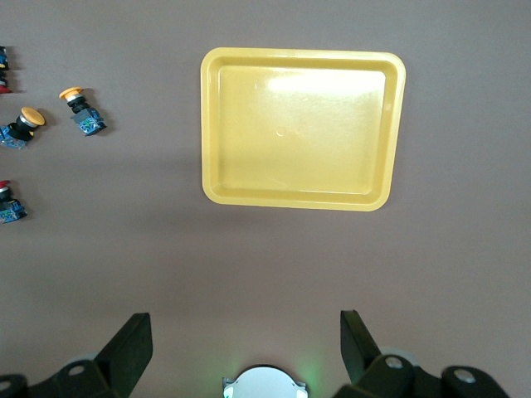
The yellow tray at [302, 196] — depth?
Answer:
Around 23.0 in.
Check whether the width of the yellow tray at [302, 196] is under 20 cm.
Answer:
No.
